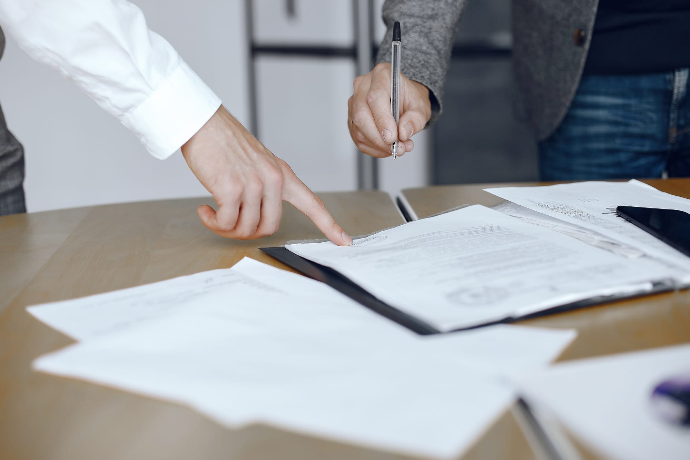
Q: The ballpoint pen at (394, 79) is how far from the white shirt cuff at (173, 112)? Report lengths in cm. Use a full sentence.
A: From the white shirt cuff at (173, 112) to the ballpoint pen at (394, 79) it is 25.6 centimetres.
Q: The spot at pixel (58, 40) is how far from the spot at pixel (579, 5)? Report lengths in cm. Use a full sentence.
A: From the spot at pixel (579, 5) to the spot at pixel (58, 40) it is 70.5 centimetres.
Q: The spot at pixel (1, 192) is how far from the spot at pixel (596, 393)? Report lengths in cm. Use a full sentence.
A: From the spot at pixel (596, 393) to the spot at pixel (1, 192) it is 77.4 centimetres.
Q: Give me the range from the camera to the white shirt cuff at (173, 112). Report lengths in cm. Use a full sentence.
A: The distance from the camera to the white shirt cuff at (173, 112) is 66.1 centimetres.
